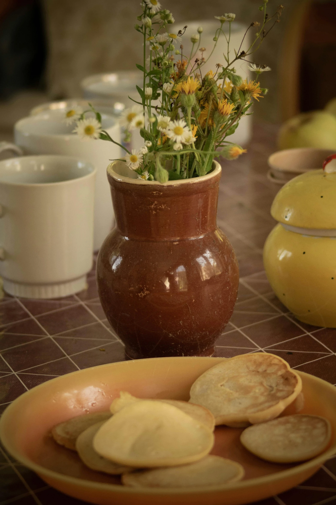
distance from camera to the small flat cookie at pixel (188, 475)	54.7 cm
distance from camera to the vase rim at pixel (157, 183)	65.2 cm
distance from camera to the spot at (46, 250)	82.4 cm
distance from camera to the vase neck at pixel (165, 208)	66.3 cm
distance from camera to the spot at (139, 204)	66.6 cm
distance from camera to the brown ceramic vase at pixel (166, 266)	67.2 cm
